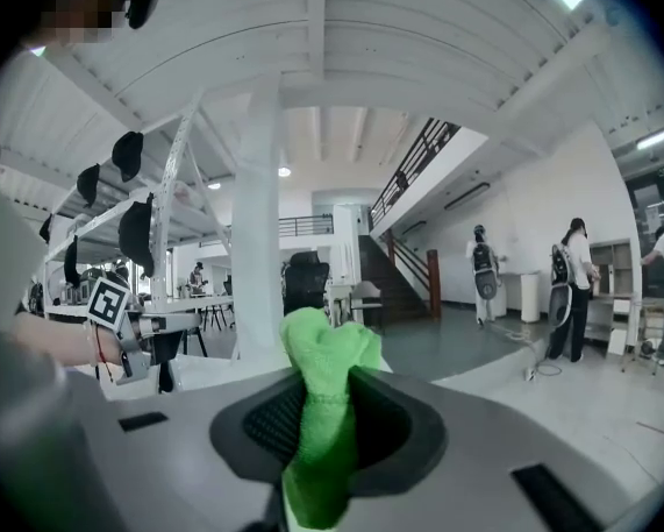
In camera coordinates, the cloth at (325, 417) has a depth of 0.07 m.
Between the spot at pixel (398, 233) and the spot at pixel (400, 326), the one that comes first in depth is the spot at pixel (400, 326).
Between the spot at pixel (398, 366) and the spot at pixel (459, 191), the one closer to the camera is the spot at pixel (398, 366).
Measured from the camera, the spot at pixel (377, 319) is 2.72 m away.
A straight line from the cloth at (325, 417) to the spot at pixel (377, 319) would be 2.87 m long.
